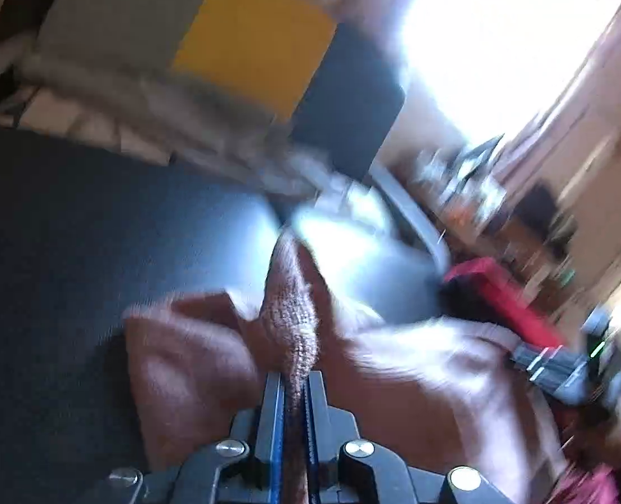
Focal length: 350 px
Operator: What's the distance to the surface at (380, 268) from the camera position? Round it.
Robot: 54 centimetres.
Operator: The surface at (432, 481) from the surface at (241, 255), distance? Round it.
Robot: 31 centimetres.
Operator: What's the distance between the surface at (389, 76) and the surface at (380, 268)? Round it.
Robot: 79 centimetres.
Operator: If you measured from the camera, would the surface at (229, 78) or the surface at (451, 79) be closer?
Robot: The surface at (229, 78).
Operator: Work out how far the surface at (241, 255) is from the camera's viewpoint. Round it.
Robot: 35 centimetres.
